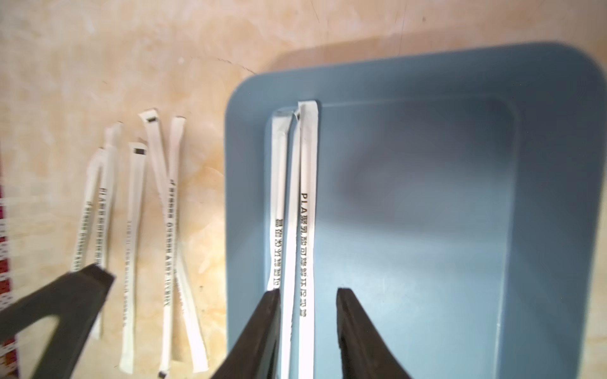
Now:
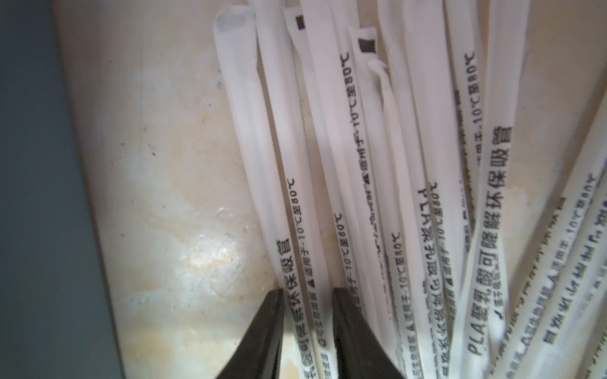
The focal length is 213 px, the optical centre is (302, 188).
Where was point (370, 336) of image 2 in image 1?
on the gripper
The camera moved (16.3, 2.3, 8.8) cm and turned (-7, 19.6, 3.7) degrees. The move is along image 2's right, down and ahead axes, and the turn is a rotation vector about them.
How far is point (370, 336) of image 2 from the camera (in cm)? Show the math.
Match in image 1: it moves with the camera, so can't triangulate
Depth ≈ 6.9 cm
